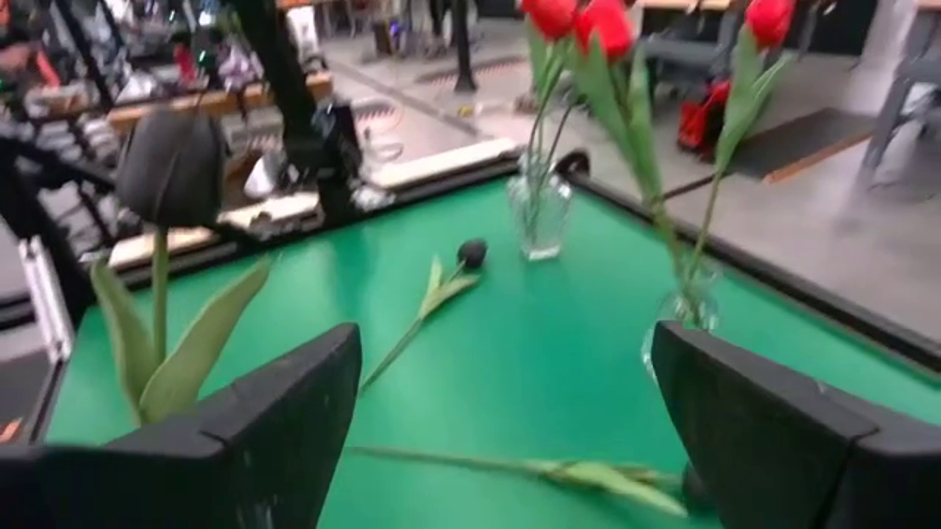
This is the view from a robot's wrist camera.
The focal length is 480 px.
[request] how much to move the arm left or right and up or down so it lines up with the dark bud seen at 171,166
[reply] 11.6 centimeters left; 2.9 centimeters up
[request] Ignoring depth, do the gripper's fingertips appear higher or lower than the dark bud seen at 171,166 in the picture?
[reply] lower
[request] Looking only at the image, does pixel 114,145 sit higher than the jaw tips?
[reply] yes
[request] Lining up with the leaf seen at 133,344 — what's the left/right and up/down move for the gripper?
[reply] 14.3 centimeters left; 4.0 centimeters down
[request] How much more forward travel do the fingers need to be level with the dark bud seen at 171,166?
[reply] 7.4 centimeters
